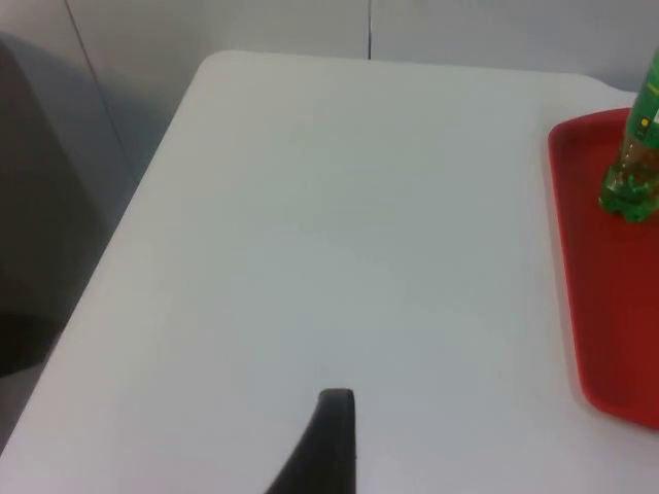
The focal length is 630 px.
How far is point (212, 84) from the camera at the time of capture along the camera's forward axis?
78.4cm

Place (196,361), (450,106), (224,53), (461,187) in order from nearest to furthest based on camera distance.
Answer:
(196,361) < (461,187) < (450,106) < (224,53)

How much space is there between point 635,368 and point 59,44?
0.802 m

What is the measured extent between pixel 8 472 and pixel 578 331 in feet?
1.497

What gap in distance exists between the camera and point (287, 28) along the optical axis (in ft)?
2.592

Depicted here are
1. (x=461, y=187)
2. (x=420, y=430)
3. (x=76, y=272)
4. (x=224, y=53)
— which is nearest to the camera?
(x=420, y=430)

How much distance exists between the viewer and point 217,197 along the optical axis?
656 mm

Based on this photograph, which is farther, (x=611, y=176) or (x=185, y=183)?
(x=185, y=183)

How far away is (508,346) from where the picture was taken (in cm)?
53.0

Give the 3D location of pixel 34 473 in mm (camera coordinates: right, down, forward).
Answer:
(-222, 160, 473)

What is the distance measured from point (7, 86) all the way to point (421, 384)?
0.777 metres

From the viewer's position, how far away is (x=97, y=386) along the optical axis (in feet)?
1.698

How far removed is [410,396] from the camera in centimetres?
50.3

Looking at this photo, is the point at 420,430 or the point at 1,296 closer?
the point at 420,430

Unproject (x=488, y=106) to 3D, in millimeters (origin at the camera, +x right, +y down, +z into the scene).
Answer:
(181, -177, 741)

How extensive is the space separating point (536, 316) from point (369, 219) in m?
0.184

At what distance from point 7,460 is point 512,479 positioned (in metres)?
0.375

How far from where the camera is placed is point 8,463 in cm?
47.8

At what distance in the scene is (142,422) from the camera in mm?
496

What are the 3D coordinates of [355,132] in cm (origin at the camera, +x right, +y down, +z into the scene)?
(2.5, -14.3, 71.8)

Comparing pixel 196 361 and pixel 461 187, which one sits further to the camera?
pixel 461 187

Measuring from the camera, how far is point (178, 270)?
0.593 meters

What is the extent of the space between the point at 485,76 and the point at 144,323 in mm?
502
